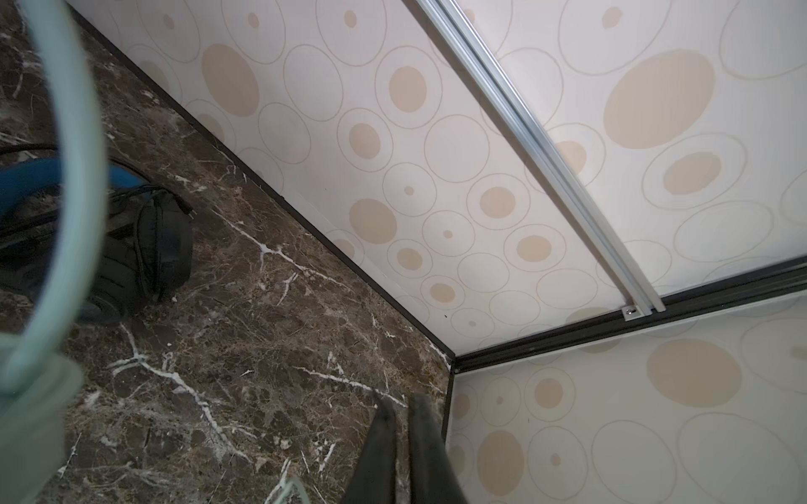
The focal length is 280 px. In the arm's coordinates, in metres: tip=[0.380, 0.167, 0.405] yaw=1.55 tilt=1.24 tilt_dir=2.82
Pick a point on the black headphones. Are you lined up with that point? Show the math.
Black headphones: pixel (144, 265)
Going straight down, the gripper lands at: (174, 463)
Error right in the image: about -0.110 m
Error up in the image: about 0.162 m
Image right, in the arm's axes = (cos(yaw), sin(yaw)) = (cos(1.55), sin(1.55)) = (0.021, 1.000)
Image up, in the arm's axes = (-sin(yaw), cos(yaw)) = (-1.000, 0.021)
Move = error right * image right + error up * image up = -0.110 * (0.021, 1.000) + 0.162 * (-1.000, 0.021) = (-0.164, -0.107) m
Target = tip + move = (0.380, 0.167) + (-0.164, -0.107) = (0.216, 0.060) m
Distance to move = sqrt((-0.164)^2 + (-0.107)^2) = 0.196 m
Lined up (within 0.02 m)? 0.196 >= 0.02, so no
